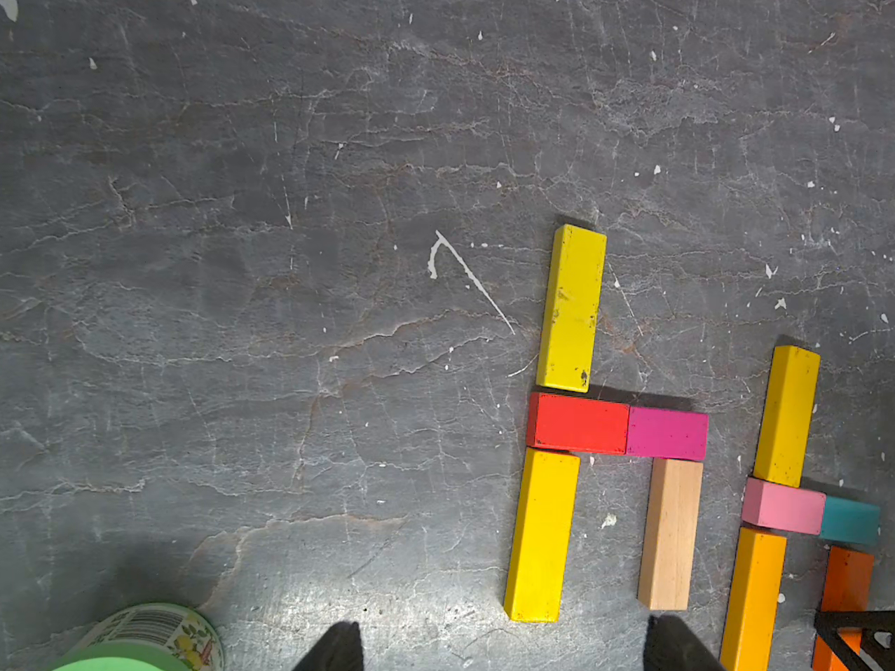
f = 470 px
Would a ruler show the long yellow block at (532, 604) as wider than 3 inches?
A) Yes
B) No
B
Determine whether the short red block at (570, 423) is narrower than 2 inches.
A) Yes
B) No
A
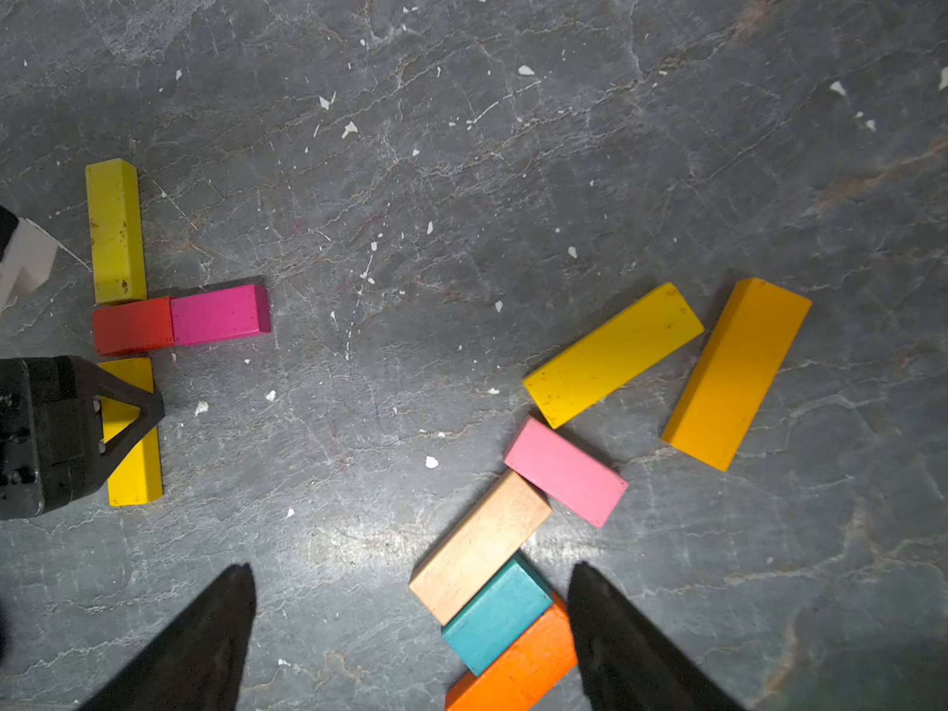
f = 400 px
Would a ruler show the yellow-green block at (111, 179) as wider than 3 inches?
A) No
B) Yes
A
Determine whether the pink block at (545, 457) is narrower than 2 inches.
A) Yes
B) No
A
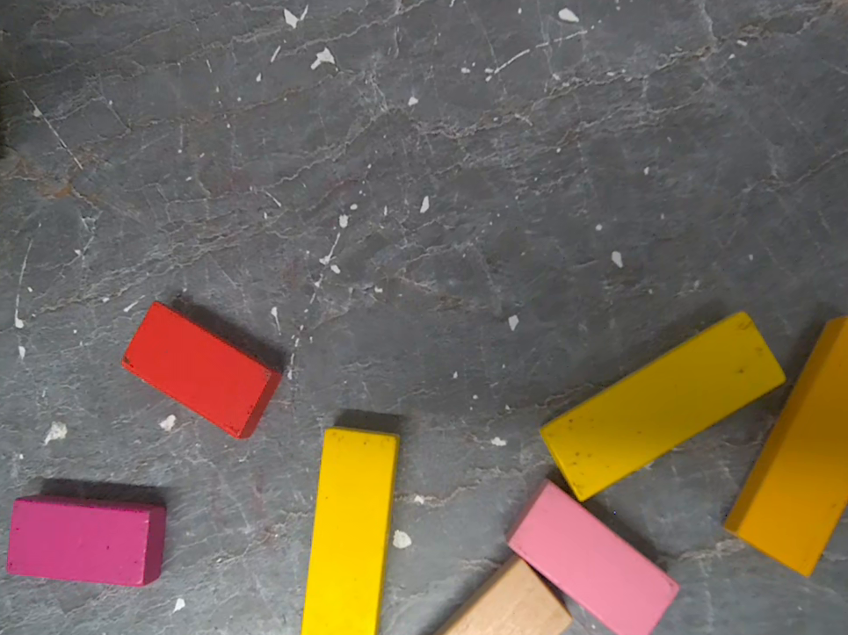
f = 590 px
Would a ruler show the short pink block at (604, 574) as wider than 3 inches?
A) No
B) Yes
A
